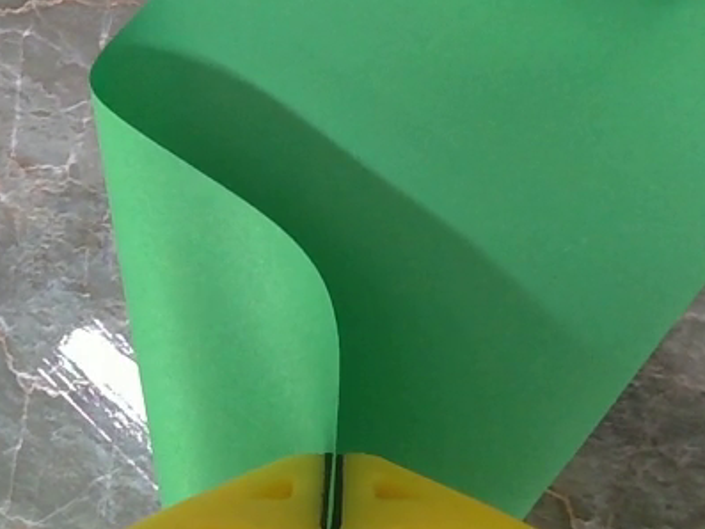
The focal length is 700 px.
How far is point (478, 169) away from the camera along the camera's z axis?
3.97 inches

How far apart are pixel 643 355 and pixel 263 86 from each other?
0.07m

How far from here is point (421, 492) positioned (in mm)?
80

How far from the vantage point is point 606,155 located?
96 mm

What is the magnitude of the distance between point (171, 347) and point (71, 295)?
0.080 ft

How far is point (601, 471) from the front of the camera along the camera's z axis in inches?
3.95

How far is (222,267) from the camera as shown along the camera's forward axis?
109 mm

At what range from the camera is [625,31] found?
9.4cm

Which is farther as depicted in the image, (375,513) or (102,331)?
(102,331)

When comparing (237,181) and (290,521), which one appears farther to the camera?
(237,181)

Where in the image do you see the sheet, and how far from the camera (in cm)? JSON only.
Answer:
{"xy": [510, 146], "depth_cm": 10.0}

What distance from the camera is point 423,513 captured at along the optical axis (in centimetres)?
7.5

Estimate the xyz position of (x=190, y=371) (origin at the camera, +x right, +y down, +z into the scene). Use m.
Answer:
(-0.026, 0.017, 0.111)

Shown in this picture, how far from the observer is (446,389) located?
0.10 m

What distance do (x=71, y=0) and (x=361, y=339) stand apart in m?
0.08

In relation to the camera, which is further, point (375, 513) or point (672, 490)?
point (672, 490)

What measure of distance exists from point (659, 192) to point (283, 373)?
6.0cm

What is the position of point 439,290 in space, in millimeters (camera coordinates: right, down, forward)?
(13, 4, 103)
